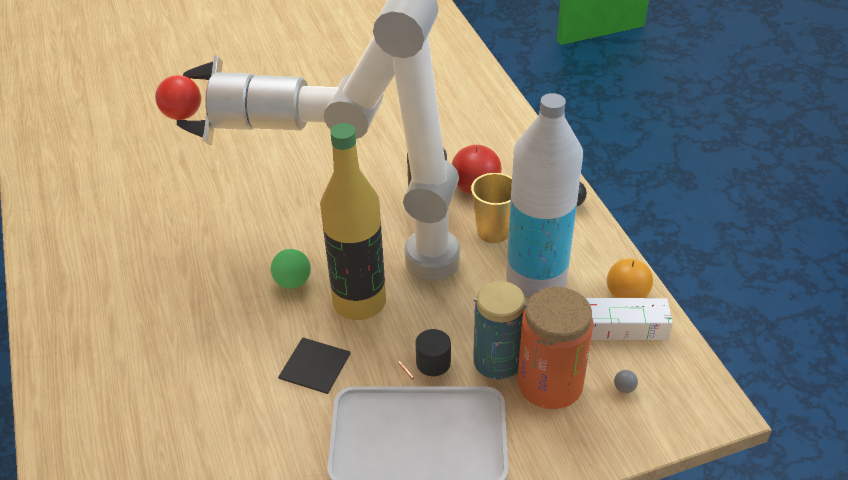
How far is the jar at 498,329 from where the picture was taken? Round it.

1.2 metres.

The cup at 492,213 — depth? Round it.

1.4 metres.

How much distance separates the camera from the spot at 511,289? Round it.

1.2 metres.

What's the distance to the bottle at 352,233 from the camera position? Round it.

1.2 metres.

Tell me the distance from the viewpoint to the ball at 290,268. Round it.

1.3 metres.

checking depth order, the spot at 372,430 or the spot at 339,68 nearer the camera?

The spot at 372,430.

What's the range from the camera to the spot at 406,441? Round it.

1.2 metres.

